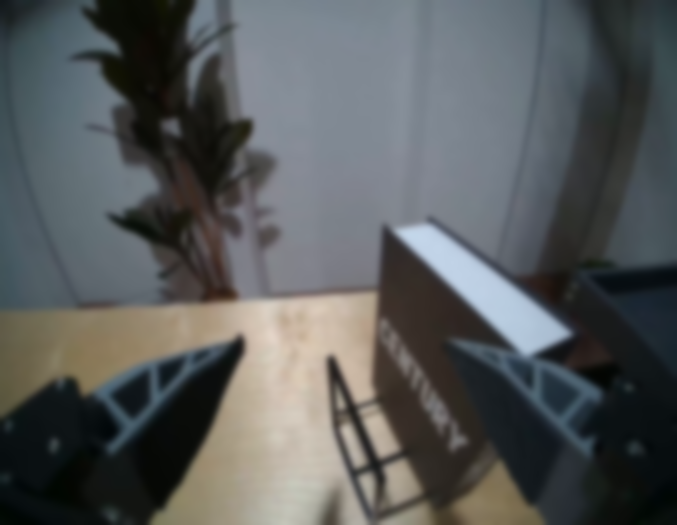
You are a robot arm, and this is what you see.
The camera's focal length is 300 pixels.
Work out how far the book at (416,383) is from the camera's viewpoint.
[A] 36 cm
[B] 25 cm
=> B
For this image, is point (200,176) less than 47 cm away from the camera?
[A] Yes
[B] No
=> B
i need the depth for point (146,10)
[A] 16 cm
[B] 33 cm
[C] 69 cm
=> C
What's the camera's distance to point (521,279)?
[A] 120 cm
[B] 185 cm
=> B
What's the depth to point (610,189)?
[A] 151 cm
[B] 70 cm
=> A
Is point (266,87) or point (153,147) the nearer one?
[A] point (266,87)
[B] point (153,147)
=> B
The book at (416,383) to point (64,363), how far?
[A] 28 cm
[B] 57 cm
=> B
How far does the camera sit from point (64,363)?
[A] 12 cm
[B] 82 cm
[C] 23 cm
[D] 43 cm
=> D
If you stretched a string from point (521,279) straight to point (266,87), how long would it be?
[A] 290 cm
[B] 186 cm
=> B
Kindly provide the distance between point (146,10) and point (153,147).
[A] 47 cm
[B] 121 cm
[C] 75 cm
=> A
